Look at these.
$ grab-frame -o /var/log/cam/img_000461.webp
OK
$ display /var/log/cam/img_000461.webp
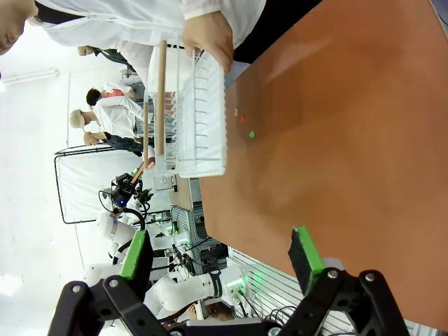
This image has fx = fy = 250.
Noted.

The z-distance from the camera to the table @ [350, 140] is 42.1 cm.
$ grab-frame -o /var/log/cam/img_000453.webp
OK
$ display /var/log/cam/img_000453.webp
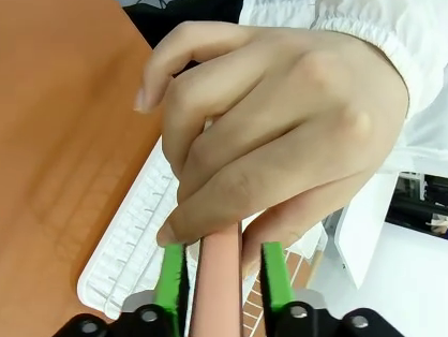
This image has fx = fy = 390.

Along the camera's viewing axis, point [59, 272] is 43.7 cm out.
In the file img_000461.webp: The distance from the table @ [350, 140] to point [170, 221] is 254.3 cm.
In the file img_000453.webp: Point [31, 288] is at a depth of 40.6 cm.
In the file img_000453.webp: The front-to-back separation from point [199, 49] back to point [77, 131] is 25.4 cm.
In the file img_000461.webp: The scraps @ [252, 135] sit 77.3 cm from the camera.
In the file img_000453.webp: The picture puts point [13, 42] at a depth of 34.4 cm.
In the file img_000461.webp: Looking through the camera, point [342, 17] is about 37.7 cm away.
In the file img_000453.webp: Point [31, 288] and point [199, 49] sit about 37.1 cm from each other.
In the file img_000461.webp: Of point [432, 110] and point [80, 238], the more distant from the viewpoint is point [80, 238].
